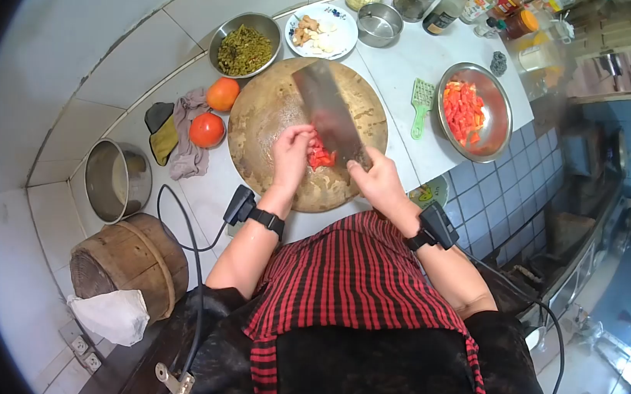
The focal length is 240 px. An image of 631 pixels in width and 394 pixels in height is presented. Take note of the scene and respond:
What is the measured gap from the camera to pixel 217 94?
47.9cm

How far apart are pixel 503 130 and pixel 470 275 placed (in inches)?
21.17

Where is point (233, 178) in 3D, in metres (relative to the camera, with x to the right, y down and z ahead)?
(-0.209, -0.045, 0.578)

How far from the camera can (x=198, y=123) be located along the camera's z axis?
0.505 metres

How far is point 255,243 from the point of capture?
0.365 metres

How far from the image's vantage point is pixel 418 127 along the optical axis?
572 millimetres

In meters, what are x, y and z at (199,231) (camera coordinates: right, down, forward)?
(-0.328, 0.100, 0.611)

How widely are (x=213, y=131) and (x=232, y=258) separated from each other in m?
0.326

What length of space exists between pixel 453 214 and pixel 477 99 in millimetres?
1047

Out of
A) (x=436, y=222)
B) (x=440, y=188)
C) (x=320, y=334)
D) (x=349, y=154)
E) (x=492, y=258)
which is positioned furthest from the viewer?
(x=492, y=258)

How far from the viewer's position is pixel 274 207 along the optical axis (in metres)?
0.381

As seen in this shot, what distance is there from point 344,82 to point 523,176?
188.8 centimetres

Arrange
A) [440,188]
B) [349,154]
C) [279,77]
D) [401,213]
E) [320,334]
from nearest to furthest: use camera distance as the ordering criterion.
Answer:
[320,334]
[401,213]
[349,154]
[279,77]
[440,188]

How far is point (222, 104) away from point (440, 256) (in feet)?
1.782

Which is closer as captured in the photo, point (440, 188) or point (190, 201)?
point (190, 201)

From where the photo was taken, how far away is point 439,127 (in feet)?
1.892

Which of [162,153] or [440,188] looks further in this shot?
[440,188]

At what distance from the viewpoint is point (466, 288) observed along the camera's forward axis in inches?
11.81

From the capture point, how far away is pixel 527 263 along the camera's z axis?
1.530m

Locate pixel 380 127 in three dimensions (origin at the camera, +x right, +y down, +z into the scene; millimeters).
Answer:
(152, -162, 524)

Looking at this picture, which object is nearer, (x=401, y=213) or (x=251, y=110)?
(x=401, y=213)

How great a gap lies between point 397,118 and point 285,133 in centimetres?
32.6

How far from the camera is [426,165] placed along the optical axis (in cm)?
58.8
